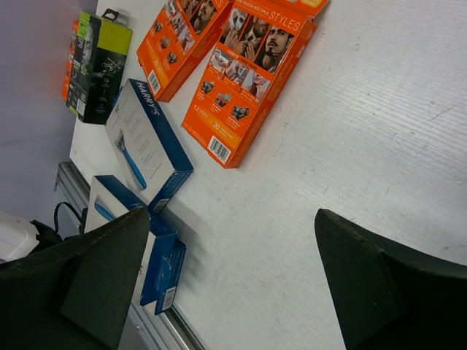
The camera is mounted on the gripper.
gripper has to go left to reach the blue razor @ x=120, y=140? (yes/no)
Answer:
Yes
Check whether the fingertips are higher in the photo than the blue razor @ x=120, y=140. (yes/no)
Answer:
No.
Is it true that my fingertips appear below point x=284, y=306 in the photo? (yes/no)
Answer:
No.
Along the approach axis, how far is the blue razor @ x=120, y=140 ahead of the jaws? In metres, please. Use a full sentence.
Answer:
The approach depth from the fingertips to the blue razor @ x=120, y=140 is about 0.262 metres.
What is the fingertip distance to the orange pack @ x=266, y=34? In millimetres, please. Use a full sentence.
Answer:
The straight-line distance between the gripper tips and the orange pack @ x=266, y=34 is 212 millimetres.
